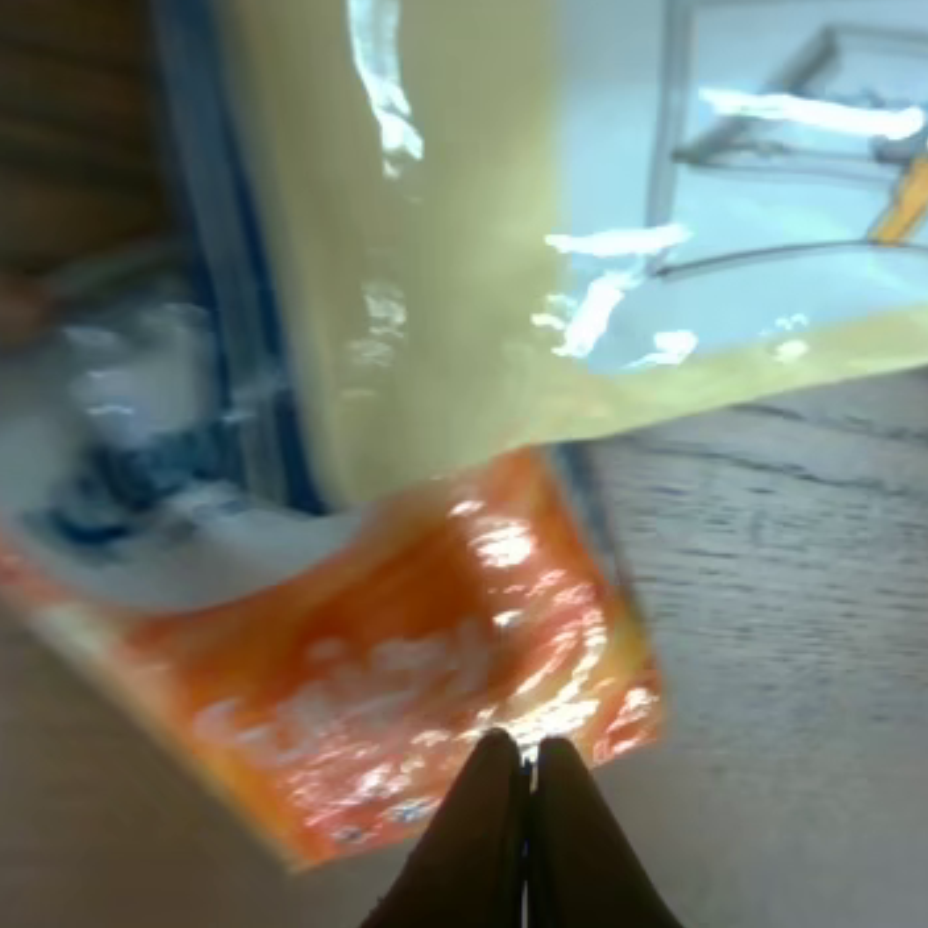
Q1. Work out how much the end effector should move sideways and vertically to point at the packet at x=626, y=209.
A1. right by 0.9 centimetres and up by 6.1 centimetres

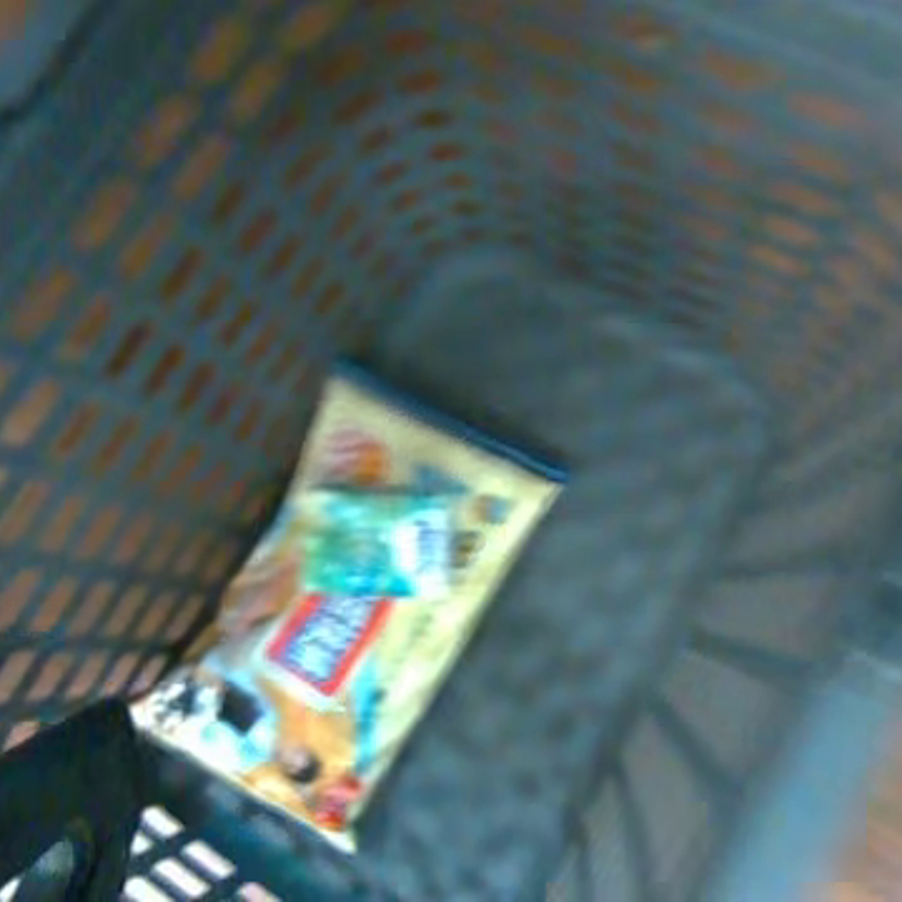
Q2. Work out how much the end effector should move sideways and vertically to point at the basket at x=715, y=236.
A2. right by 7.1 centimetres and up by 0.2 centimetres

